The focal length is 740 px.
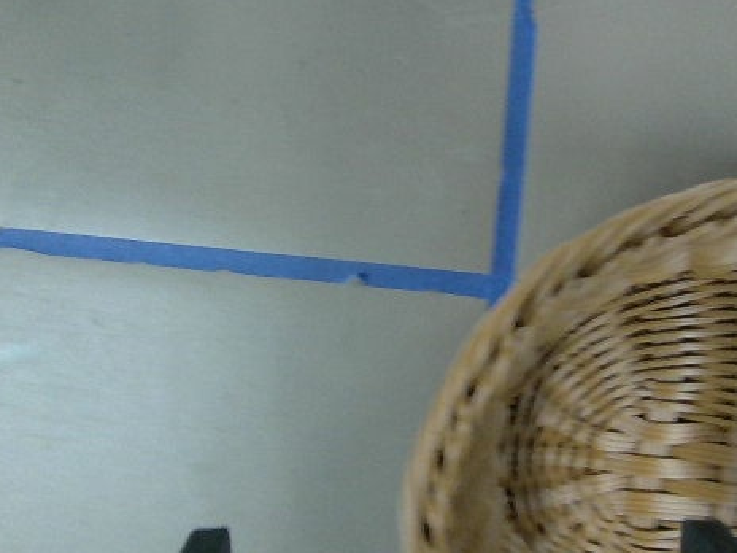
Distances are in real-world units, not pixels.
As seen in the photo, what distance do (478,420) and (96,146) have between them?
0.632ft

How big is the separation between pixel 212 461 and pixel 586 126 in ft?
0.69

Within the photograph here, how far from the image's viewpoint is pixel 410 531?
0.24 m

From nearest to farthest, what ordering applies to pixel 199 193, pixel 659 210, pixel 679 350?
1. pixel 659 210
2. pixel 679 350
3. pixel 199 193

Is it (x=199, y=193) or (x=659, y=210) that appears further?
(x=199, y=193)

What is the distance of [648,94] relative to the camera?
28.8 centimetres

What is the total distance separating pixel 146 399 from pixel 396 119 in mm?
160

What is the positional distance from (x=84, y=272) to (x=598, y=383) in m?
0.22

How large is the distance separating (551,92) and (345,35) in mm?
85

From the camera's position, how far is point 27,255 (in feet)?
1.05

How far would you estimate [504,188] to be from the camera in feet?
0.98

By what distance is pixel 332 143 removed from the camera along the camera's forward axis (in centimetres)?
30.1

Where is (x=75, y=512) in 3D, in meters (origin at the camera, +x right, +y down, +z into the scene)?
(-0.130, 0.105, 0.334)

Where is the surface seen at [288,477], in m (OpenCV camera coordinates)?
(-0.035, 0.087, 0.323)

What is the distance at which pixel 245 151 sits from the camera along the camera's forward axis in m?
0.30

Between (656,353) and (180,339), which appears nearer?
(656,353)

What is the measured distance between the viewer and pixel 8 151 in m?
0.31

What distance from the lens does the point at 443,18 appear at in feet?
0.95

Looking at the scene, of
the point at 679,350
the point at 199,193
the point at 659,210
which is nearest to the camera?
the point at 659,210

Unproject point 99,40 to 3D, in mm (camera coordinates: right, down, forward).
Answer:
(-109, -96, 304)

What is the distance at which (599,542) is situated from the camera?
0.982 feet

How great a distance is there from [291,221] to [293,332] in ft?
0.15

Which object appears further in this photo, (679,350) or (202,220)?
(202,220)
